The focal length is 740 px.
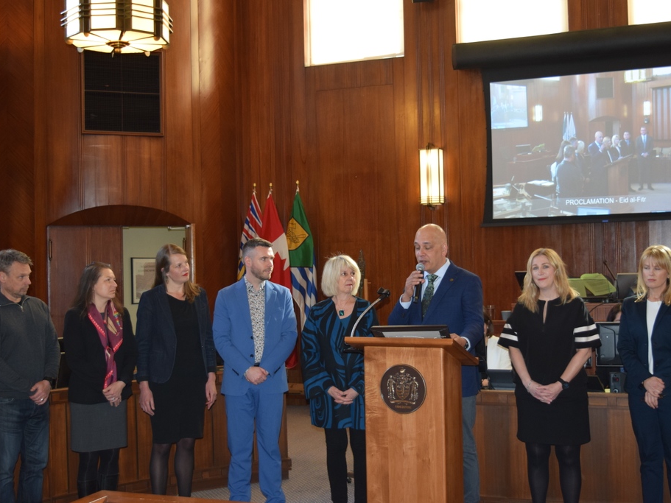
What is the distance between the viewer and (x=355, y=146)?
8584 mm

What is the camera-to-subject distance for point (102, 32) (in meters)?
3.14

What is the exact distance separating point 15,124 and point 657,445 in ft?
21.8

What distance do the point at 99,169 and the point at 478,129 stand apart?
4133mm

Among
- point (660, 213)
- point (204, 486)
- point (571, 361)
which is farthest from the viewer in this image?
point (660, 213)

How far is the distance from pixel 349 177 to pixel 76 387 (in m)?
5.06

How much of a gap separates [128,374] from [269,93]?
536 centimetres

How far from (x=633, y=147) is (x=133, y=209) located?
210 inches

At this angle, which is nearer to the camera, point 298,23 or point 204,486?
point 204,486

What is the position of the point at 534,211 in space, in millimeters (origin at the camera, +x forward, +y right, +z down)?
(7972, 2142, -428)

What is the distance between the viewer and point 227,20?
8.75 metres

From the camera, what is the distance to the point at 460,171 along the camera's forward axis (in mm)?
8271

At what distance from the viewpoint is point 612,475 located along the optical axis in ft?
13.6

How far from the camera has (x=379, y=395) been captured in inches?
120

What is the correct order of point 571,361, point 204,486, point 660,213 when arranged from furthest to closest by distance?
point 660,213 > point 204,486 > point 571,361

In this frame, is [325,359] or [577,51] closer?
[325,359]

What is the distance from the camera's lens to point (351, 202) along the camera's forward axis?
8584 millimetres

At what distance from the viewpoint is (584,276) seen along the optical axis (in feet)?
22.9

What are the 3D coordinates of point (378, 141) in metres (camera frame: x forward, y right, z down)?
(8.50, 0.50, -1.26)

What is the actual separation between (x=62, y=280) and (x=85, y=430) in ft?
14.0

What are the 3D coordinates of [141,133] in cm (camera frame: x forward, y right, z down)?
(808, -210, -128)

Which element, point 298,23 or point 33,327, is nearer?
point 33,327

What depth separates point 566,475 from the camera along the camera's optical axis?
3.66 meters
